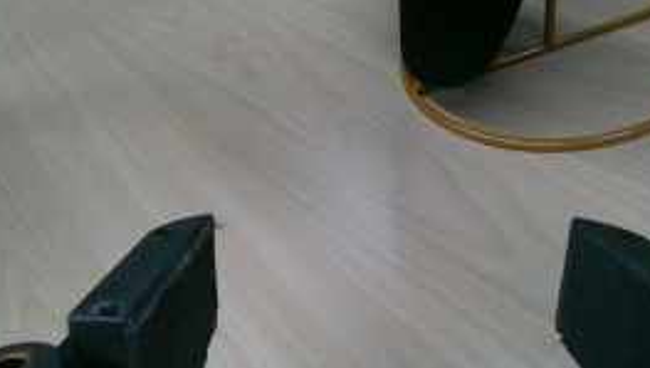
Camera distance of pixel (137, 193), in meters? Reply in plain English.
The camera sees pixel (137, 193) at a depth of 0.287 m.
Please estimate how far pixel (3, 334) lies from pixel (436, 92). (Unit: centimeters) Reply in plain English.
The 3D distance between pixel (3, 334) and pixel (436, 92) comes to 24.0 cm.
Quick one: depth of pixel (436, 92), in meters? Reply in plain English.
The range from the camera to pixel (436, 92) is 0.287 m.
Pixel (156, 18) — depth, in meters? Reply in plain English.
Pixel (156, 18) appears at a camera distance of 0.425 m.
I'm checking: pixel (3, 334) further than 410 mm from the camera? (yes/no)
No
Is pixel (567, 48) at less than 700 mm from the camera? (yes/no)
Yes
